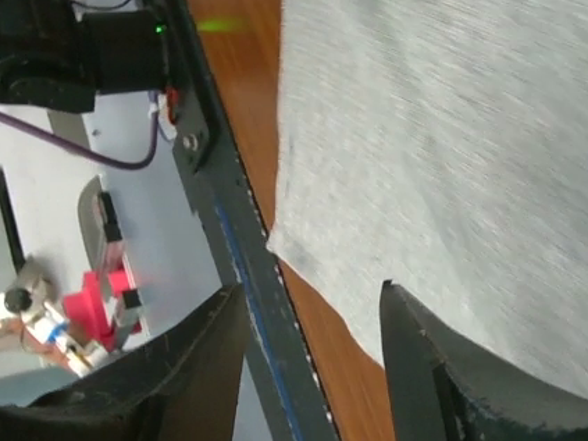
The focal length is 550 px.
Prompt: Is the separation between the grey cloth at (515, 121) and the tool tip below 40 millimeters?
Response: Nope

